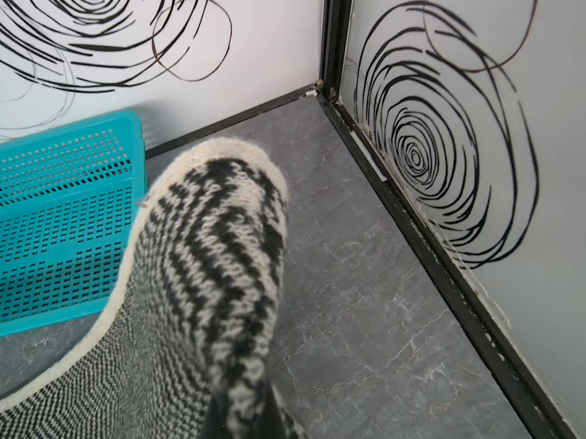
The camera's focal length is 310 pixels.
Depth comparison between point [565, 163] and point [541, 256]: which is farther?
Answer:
point [541, 256]
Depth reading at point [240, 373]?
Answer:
approximately 8.1 cm
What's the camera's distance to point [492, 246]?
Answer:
approximately 37.8 cm
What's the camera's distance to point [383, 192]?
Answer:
approximately 47.1 cm
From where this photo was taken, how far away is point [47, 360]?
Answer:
approximately 36.2 cm
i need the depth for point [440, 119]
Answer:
approximately 37.5 cm
